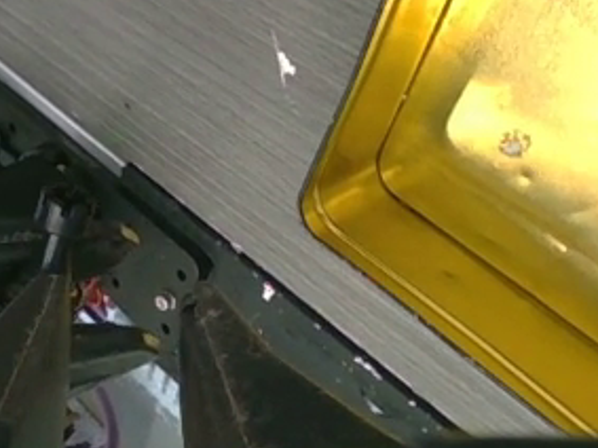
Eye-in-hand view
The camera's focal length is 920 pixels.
1. Of the spot at pixel 402,347 and the spot at pixel 520,121, which has the smaller depth?
A) the spot at pixel 402,347
B) the spot at pixel 520,121
B
2. Would you say the spot at pixel 269,1 lies more than 6.8 in from where the camera is?
A) Yes
B) No
A
3. Which is nearest the camera out of the spot at pixel 383,419 and the spot at pixel 415,146?
A) the spot at pixel 383,419
B) the spot at pixel 415,146
B
4. How distant is the spot at pixel 415,146 from the spot at pixel 353,20?
A) 2.1 in
B) 4.4 in
A
